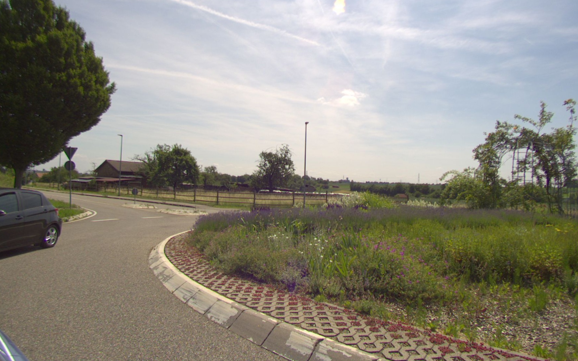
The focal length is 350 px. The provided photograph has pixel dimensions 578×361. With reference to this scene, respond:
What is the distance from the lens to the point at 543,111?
11.4 meters

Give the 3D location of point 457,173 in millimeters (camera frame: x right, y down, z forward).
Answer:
(5318, -226, 11237)

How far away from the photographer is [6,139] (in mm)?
14939

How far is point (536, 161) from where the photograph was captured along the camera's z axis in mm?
12314

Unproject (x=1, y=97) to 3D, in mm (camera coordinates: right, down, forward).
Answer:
(-12250, -3446, 14249)

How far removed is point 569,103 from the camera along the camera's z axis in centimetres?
1042

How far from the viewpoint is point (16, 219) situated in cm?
727

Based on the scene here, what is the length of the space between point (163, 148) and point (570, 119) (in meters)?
61.8

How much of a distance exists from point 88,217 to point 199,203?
17.4m

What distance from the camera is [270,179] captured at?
173ft

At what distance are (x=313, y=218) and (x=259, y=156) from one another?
44.0m

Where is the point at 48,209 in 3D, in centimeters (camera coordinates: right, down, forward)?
(-601, 69, 847)

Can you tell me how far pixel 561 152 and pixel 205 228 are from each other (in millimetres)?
12566

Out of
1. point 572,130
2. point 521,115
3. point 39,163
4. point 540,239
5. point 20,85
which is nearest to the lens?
point 540,239

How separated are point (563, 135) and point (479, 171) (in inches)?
97.5

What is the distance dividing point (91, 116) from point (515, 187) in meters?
18.4

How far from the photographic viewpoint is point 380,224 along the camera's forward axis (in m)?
6.63

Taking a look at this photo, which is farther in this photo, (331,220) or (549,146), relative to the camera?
(549,146)

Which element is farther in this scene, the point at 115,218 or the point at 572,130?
the point at 115,218

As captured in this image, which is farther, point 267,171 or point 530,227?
point 267,171

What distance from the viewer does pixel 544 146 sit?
10.6 metres

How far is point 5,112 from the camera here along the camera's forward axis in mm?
14336

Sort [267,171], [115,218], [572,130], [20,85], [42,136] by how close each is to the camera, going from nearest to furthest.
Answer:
[572,130], [20,85], [42,136], [115,218], [267,171]
